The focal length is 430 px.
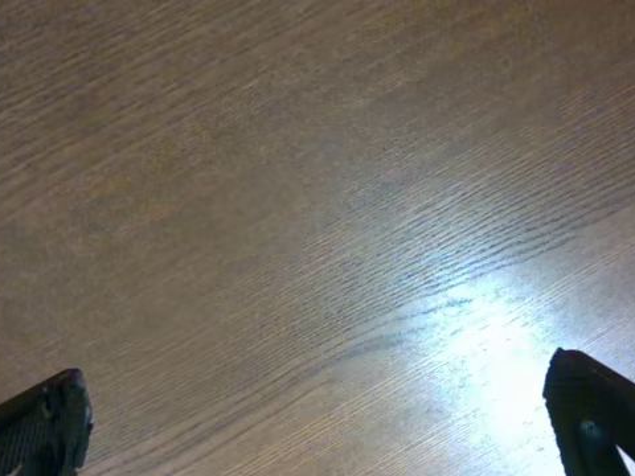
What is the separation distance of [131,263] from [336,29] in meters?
0.155

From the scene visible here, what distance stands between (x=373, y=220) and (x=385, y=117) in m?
0.055

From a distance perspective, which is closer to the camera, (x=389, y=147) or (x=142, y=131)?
(x=142, y=131)

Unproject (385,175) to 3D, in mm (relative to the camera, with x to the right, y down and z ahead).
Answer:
(37, -34, 234)

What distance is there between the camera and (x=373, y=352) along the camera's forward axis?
10.14 inches

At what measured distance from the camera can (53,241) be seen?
0.202m

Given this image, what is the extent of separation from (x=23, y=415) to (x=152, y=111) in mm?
162

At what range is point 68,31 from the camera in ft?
0.603

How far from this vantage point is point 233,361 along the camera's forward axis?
0.780 feet

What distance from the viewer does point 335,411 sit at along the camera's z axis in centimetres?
26.1

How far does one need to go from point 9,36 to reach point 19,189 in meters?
0.067

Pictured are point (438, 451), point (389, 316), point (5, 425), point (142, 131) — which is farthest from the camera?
point (438, 451)

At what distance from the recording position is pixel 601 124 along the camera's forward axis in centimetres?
25.9

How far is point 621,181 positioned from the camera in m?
0.272

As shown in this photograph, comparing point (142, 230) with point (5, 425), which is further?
point (142, 230)

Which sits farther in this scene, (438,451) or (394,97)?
(438,451)

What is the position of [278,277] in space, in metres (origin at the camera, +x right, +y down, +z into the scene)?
(-0.021, 0.021, 0.233)

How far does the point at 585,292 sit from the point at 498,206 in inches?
3.61

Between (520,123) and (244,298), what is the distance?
0.600 feet

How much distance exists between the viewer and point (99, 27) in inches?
7.34

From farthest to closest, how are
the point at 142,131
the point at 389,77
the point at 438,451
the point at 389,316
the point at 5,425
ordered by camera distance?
the point at 438,451 > the point at 389,316 > the point at 389,77 > the point at 142,131 > the point at 5,425

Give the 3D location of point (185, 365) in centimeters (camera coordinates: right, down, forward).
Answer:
(-7.2, 7.0, 23.2)

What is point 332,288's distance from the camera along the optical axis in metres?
0.242
